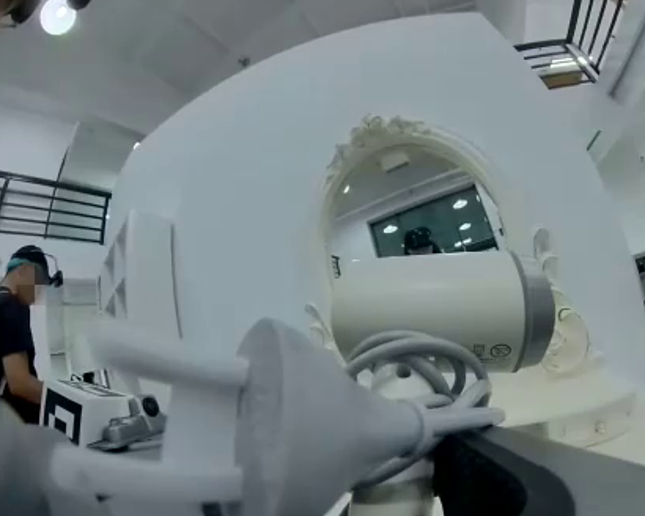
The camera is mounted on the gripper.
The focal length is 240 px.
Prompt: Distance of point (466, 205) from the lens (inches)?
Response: 19.8 inches

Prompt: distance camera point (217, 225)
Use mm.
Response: 1043 millimetres

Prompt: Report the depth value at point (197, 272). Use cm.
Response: 109.8 centimetres

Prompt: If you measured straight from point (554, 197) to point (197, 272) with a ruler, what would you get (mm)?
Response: 1304 millimetres

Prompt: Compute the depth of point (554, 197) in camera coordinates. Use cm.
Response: 35.2 centimetres

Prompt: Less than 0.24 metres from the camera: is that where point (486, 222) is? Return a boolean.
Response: False

